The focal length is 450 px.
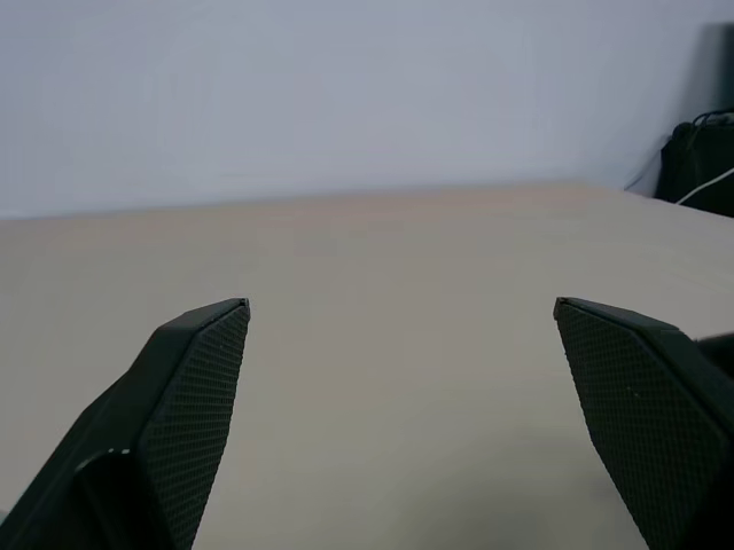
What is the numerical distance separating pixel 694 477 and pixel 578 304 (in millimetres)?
41

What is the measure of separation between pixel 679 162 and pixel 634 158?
8.8 centimetres

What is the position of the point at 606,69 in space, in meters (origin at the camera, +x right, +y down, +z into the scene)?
(0.428, -0.373, 0.801)

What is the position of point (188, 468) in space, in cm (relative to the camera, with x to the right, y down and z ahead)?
(-2.7, 2.9, 6.8)

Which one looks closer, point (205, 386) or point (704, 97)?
point (205, 386)

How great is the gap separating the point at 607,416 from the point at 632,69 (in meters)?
0.945

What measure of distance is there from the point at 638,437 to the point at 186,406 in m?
0.072

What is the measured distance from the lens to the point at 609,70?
2.631 feet

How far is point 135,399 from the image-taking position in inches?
2.40

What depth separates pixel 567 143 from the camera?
0.831 meters

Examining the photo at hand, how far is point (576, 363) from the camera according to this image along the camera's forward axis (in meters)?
0.096

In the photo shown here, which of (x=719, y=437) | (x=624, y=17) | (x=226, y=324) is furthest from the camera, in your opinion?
(x=624, y=17)

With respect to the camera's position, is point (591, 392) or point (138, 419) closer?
point (138, 419)

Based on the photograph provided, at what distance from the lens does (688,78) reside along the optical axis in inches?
33.50

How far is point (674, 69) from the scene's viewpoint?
32.94 inches

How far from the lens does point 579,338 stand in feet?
0.306

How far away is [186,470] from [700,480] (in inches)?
2.85

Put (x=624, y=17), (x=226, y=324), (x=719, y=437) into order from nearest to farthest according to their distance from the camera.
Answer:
(x=719, y=437) → (x=226, y=324) → (x=624, y=17)

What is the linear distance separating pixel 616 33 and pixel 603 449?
925mm

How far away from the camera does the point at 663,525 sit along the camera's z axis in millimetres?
67

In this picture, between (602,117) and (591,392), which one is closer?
(591,392)

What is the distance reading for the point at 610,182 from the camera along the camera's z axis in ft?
2.931

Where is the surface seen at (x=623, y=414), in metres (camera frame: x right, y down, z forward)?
(0.044, 0.024, 0.077)
